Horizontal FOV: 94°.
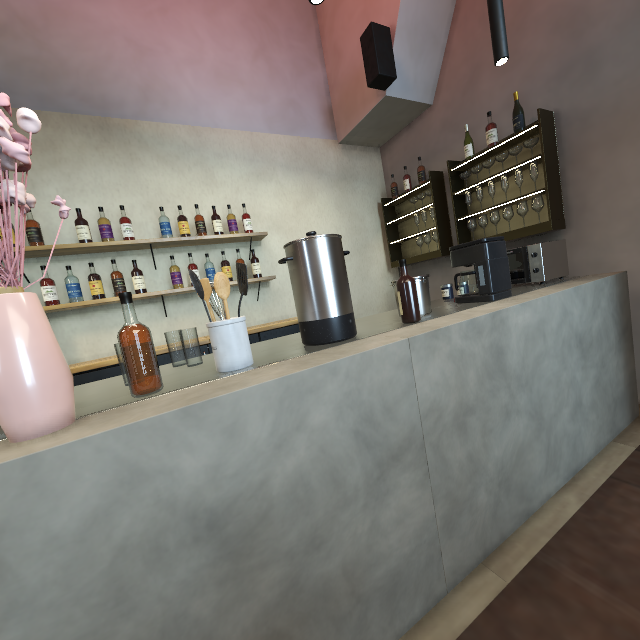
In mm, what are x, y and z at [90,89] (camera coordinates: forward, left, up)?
(2264, 1768, 1775)

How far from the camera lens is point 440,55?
265.4 cm

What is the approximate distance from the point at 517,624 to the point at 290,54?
4.36 m

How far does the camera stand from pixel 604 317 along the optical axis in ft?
5.35

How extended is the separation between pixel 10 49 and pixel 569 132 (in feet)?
12.89

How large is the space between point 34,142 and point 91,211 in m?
0.55

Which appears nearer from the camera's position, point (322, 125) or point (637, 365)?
point (637, 365)

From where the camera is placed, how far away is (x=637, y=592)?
3.068 ft

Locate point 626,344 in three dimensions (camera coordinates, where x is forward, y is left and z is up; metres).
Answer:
(1.771, -1.846, -0.148)

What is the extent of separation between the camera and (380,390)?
35.18 inches

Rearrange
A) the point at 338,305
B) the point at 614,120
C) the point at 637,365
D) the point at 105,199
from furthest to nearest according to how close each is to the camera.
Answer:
the point at 105,199
the point at 637,365
the point at 614,120
the point at 338,305

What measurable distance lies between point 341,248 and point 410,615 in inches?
49.39

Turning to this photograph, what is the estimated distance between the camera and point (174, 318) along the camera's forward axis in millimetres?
2516

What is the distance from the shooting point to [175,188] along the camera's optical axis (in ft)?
8.28

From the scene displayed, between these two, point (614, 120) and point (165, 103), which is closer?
point (614, 120)

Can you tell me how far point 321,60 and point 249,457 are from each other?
159.09 inches

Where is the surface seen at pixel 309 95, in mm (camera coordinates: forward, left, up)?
(3141, 112, 2399)

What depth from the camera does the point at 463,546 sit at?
42.04 inches

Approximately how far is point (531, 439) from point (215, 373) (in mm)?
1347

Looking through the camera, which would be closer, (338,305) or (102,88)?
(338,305)

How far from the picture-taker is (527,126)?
221.9cm

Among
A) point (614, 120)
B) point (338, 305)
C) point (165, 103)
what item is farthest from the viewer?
point (165, 103)

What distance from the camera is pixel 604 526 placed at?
117.2 cm
